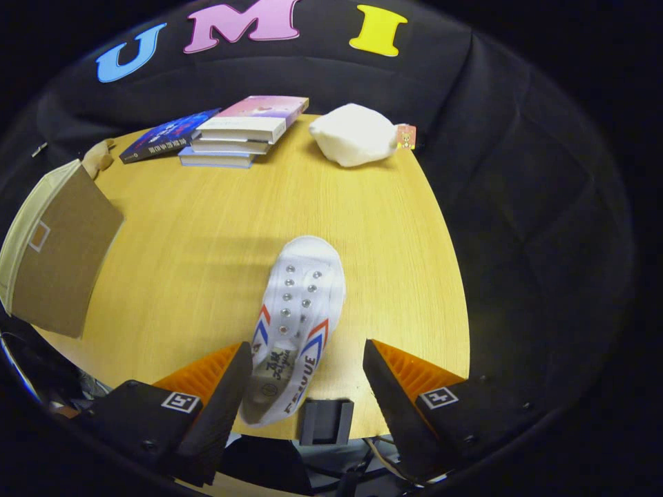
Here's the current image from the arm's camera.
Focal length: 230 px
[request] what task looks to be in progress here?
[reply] The gripper seems to be getting ready to pick up or move a shoe.
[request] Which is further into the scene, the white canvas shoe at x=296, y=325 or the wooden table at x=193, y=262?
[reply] The wooden table.
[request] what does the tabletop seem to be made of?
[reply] light wood or wood laminate
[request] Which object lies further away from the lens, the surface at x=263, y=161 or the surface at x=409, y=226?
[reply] The surface at x=263, y=161.
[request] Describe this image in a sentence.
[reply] A fisheye gripper view of a table holding a white shoe with red and blue stripes, some books, a white lumpy object and a brown box, with black cloth and the colorful letters U, M and I behind it.
